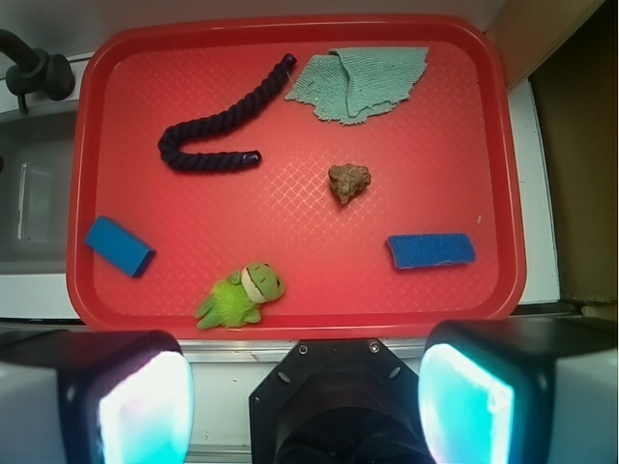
Find a sponge and give the pixel.
Answer: (431, 250)
how far the rock at (348, 181) from pixel (594, 166)
Report lengths in centimetres.
Answer: 20.4 cm
How much distance separates the camera from the foam block at (120, 246)? Report lengths in centimetres.
Answer: 28.4 cm
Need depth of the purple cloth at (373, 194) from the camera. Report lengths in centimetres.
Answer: no purple cloth in view
Locate the plush with one point.
Answer: (243, 294)
